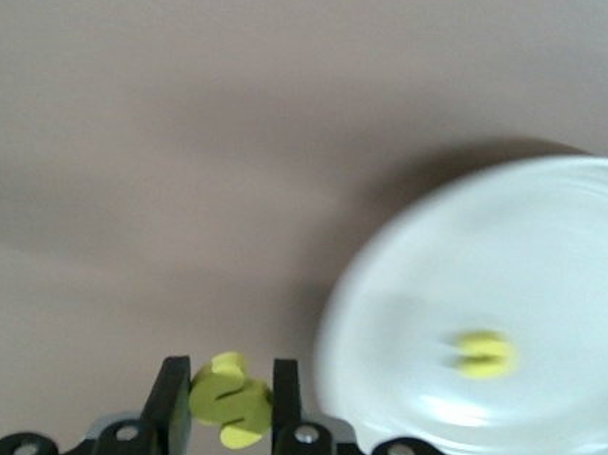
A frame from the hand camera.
Question: At what distance from the camera does pixel column 361, row 276 appear?
Answer: roughly 25.0 cm

Question: Please identify which of pixel column 439, row 97 and pixel column 252, row 324 is nearest the camera.
Answer: pixel column 439, row 97

Question: In three-dimensional space, how far apart are pixel column 361, row 276 and pixel column 191, row 197?
Answer: roughly 8.3 cm

Question: At what distance from the camera does pixel column 569, row 81 appear?
Answer: roughly 23.5 cm

Question: depth of pixel column 191, row 197
Answer: roughly 24.8 cm

Question: How far would I have to move to get from pixel column 202, row 39 to pixel column 85, row 192 in a straight line?
Answer: roughly 8.7 cm

Question: What's the distance from my viewpoint to pixel column 202, row 39?
Answer: roughly 21.9 cm

